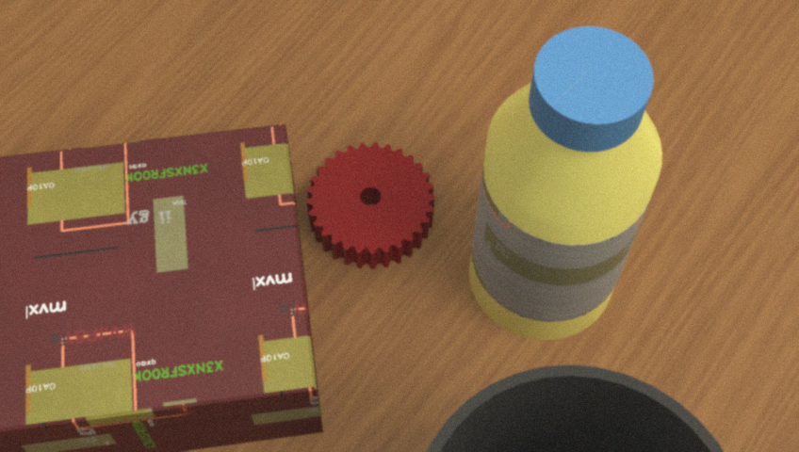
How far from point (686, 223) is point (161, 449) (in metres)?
0.191

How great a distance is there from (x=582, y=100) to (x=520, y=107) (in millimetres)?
26

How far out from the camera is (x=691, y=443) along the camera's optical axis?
29.5 cm

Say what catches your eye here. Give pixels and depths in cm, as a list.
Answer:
- bottle [564,185]: 30.6 cm

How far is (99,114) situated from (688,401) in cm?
22.9

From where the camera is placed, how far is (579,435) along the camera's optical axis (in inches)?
13.21

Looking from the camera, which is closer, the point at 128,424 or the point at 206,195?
the point at 128,424

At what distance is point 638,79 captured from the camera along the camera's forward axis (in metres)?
0.292

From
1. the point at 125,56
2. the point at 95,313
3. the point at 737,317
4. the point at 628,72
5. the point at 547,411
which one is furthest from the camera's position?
the point at 125,56

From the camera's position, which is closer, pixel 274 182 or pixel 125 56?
pixel 274 182

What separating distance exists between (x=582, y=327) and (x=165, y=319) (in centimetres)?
13.5

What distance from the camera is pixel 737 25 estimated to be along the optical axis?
0.444 metres

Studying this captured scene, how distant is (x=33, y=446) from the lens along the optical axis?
1.116 feet

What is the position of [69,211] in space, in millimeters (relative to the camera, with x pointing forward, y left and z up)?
(358, 101, 4)

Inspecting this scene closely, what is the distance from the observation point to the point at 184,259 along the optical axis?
351mm

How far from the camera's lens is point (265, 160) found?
0.367 m

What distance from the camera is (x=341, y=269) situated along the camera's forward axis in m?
0.394

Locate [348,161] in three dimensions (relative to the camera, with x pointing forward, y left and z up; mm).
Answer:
(400, 18, 22)
